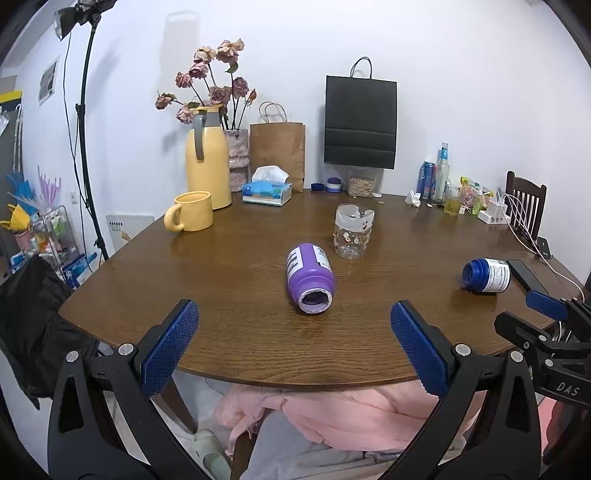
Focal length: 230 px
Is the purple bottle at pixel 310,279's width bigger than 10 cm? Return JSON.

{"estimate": false}

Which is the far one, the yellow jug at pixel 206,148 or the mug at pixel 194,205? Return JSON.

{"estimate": "yellow jug"}

